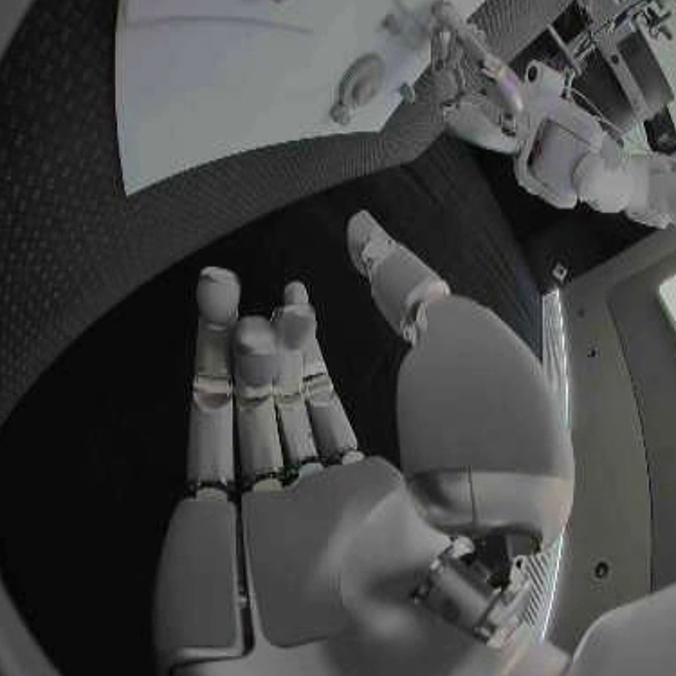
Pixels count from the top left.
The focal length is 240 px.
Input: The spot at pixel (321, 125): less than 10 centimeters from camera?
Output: no
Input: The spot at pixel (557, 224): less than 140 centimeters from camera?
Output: no
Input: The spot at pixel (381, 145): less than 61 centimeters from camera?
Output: yes
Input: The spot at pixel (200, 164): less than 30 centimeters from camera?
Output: yes
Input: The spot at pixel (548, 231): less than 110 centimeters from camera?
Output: no
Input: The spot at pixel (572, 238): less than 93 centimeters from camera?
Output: no
